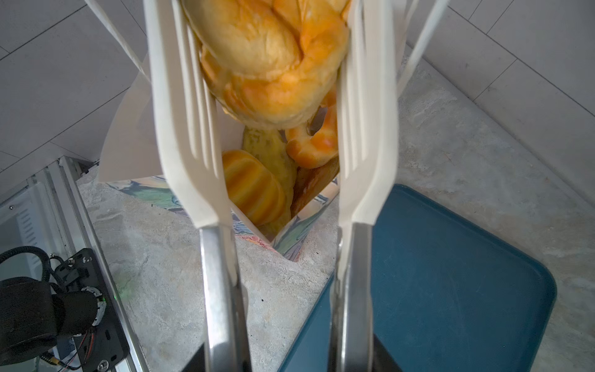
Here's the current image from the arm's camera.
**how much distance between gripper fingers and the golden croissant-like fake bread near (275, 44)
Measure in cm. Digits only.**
10.8

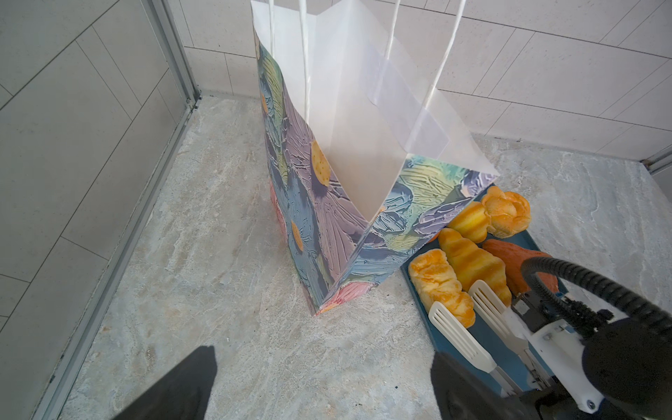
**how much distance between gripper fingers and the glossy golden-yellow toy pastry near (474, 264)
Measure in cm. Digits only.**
35.6

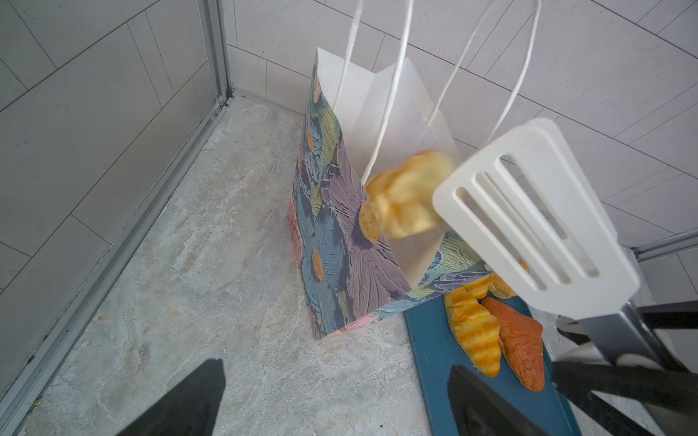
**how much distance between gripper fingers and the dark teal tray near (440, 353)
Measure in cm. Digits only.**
38.0

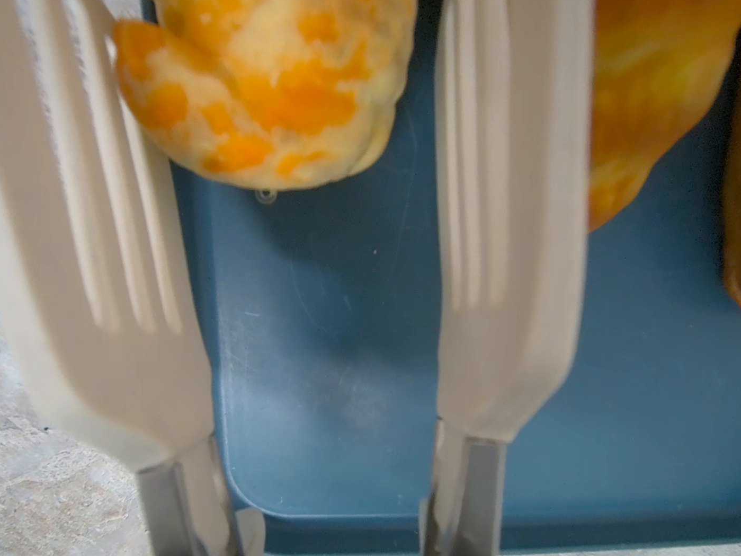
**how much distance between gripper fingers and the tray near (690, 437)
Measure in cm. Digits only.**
16.7

